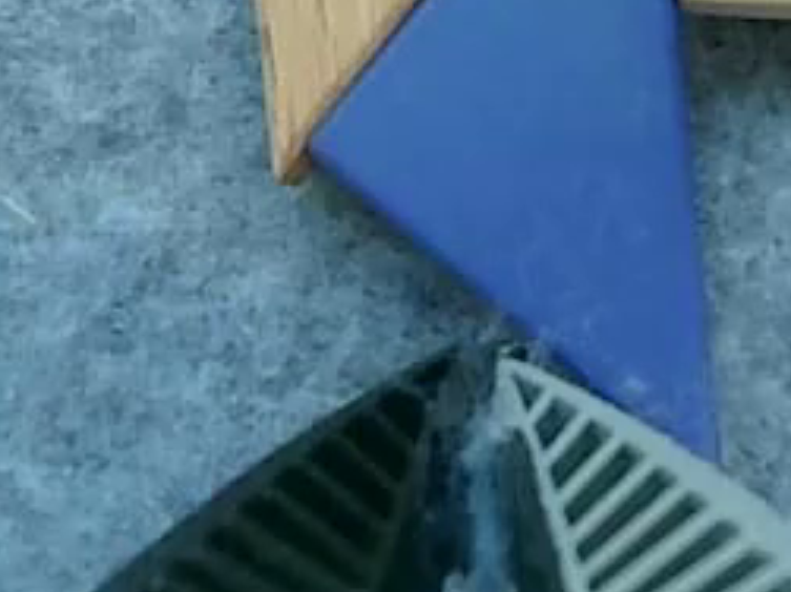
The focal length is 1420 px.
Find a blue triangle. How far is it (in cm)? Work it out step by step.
Pixel: (512, 130)
Edges: (312, 136), (685, 101)
Size in pixels = sqrt((685 - 312)**2 + (136 - 101)**2) = 375 px
Real size ~ 3.4 cm
Distance from the camera = focal length * real size / size in pixels = 1420 * 3.4 / 375 = 12.9 cm
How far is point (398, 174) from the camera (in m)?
0.127
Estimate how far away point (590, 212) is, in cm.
12.6
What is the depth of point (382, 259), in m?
0.135
